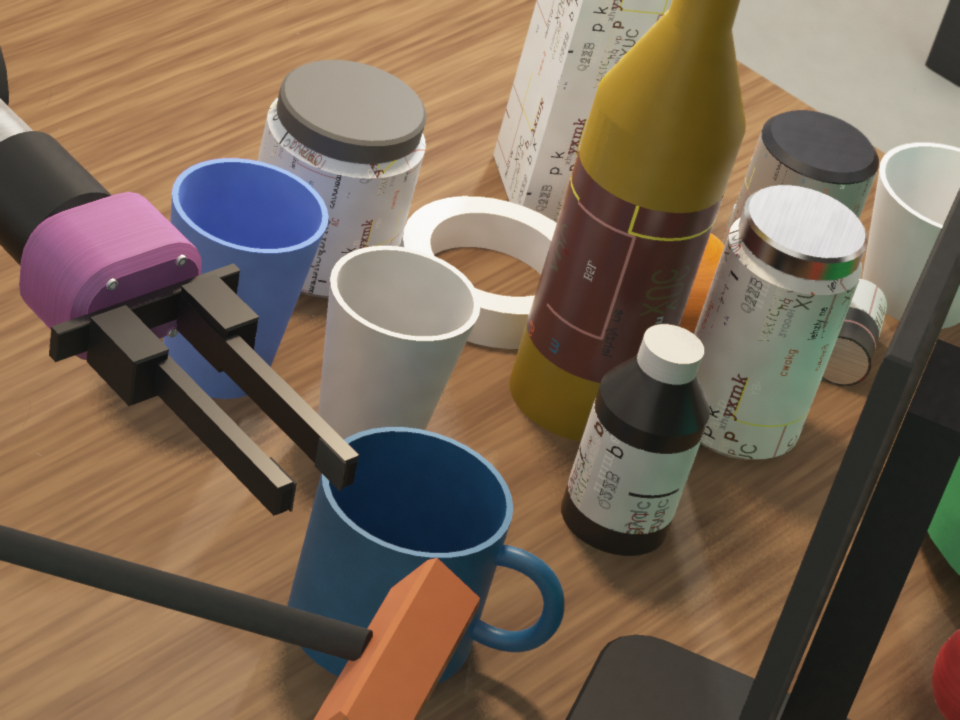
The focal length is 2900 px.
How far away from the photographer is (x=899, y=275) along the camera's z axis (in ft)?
5.395

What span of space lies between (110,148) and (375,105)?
181 millimetres

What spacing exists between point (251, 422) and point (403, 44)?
0.396 meters

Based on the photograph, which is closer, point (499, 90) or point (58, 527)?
point (58, 527)

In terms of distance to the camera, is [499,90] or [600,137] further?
[499,90]

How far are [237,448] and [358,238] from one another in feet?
1.337

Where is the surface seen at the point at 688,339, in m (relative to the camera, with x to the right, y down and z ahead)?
(0.101, -0.010, 1.403)

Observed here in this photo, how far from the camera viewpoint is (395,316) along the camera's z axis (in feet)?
4.805

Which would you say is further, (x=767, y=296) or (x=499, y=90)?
(x=499, y=90)

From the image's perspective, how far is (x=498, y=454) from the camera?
148.4 centimetres

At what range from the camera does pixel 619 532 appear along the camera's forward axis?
1434 millimetres

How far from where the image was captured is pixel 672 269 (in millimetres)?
1446

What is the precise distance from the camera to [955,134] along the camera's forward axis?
362.4 centimetres

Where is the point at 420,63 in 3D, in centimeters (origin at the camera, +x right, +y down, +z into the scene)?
(-3.6, -18.1, 176.4)

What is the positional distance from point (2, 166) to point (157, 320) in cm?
9.8

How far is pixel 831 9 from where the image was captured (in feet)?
12.484

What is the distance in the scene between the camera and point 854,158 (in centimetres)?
155.5
